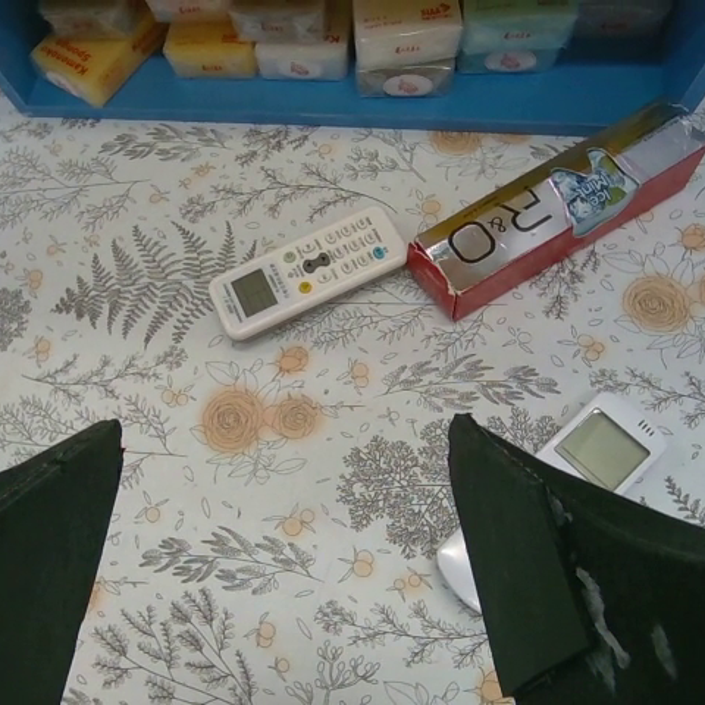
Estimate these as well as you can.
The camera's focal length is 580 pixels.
The true width of the red box is 59 millimetres.
Between the red box and the small white remote at column 275, row 287, the physically larger object is the red box.
Measured from the camera, the small white remote at column 275, row 287 is 378 millimetres away.
The z-distance from the camera to the red box is 345 millimetres.
